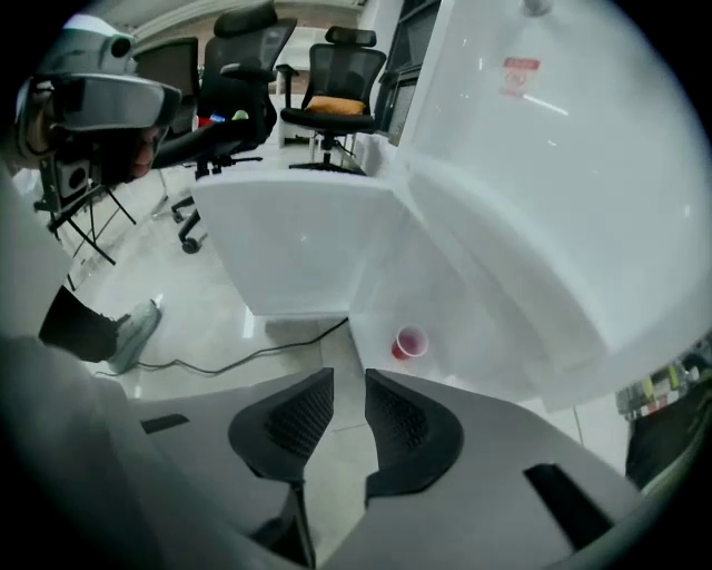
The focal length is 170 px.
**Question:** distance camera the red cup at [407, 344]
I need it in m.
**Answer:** 0.380 m

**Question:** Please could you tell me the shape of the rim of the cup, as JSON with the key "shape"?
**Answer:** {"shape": "round"}

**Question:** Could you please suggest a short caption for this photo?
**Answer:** Robot gripper in front of an open white compartment

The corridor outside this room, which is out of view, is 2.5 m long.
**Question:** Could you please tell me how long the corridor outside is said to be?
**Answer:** The corridor outside is said to be 2.5 m long.

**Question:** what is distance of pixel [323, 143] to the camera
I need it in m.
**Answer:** 0.838 m

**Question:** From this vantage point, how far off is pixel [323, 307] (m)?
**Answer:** 0.452 m

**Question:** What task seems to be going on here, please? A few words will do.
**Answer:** Reaching for or placing a cup

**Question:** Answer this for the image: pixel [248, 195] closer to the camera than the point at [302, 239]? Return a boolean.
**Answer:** true

